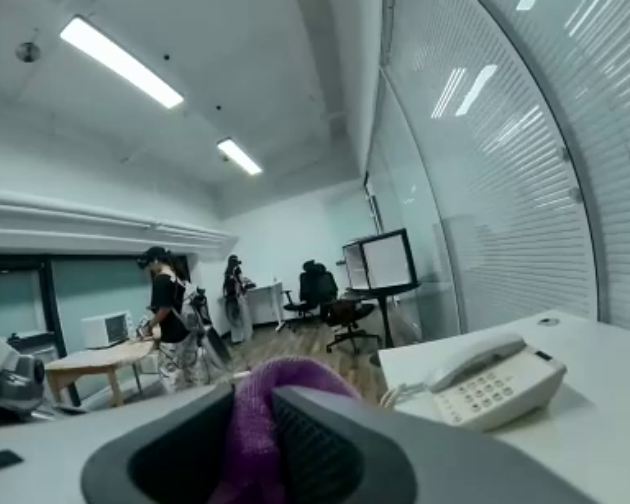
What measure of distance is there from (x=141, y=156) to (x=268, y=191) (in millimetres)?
2628

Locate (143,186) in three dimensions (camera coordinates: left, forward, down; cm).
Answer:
(249.4, 306.2, -103.0)

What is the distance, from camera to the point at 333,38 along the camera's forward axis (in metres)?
2.466

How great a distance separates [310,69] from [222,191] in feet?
11.055

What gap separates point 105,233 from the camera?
215.9cm

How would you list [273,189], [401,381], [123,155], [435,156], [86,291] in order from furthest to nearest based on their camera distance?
[273,189] > [123,155] > [86,291] > [435,156] > [401,381]

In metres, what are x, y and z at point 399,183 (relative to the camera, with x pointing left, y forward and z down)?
(-0.820, 2.389, -0.654)

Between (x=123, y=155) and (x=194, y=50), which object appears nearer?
(x=194, y=50)

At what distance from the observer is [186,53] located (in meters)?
1.970

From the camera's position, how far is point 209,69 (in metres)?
2.314

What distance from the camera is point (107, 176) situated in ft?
7.914

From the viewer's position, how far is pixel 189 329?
1.759m

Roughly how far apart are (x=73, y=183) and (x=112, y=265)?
118.4 centimetres

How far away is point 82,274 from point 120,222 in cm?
82.7

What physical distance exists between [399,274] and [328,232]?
3006mm

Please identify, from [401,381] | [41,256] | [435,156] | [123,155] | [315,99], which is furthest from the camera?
[315,99]

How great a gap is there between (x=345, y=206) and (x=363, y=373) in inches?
132.23

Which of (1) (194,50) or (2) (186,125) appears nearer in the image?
(1) (194,50)

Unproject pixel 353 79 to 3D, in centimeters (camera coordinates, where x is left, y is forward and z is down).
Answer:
(-51.6, 260.3, -194.9)

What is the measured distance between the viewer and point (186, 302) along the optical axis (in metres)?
1.780

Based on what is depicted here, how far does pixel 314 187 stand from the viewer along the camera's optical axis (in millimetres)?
5029

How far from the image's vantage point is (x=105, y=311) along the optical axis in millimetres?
2312

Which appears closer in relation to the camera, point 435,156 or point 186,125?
point 435,156
